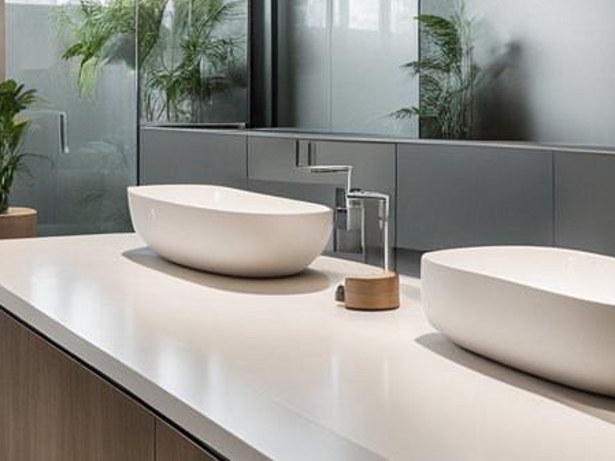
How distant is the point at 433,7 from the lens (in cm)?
414

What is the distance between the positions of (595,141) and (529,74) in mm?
420

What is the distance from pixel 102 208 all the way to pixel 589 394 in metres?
4.25

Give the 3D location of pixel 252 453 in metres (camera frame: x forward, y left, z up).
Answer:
(1.15, 0.06, -0.23)

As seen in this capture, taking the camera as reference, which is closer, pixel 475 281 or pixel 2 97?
pixel 475 281

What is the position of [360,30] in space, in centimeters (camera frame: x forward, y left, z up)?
(306, -15, 57)

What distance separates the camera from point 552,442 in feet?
3.76

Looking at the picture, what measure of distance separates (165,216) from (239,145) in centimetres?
110

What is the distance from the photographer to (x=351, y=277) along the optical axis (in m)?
1.93

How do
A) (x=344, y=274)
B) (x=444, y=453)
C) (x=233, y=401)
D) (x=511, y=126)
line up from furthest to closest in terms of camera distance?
(x=511, y=126), (x=344, y=274), (x=233, y=401), (x=444, y=453)

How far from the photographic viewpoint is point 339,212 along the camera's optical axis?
2.10m

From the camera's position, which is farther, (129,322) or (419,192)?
(419,192)

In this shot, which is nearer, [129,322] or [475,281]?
[475,281]

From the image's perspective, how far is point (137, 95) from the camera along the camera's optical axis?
4.45m

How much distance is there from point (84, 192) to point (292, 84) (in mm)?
2324

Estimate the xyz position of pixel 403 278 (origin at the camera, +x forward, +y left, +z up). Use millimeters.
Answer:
(2327, -203, -100)

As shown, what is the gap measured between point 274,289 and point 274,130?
1347 millimetres

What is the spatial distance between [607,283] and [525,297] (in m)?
0.36

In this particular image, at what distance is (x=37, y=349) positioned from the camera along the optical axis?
1.90 meters

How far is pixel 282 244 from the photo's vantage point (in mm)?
2115

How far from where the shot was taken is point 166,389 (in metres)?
1.36

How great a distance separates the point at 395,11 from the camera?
3.01 m

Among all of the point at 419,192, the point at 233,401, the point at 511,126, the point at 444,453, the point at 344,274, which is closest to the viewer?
the point at 444,453
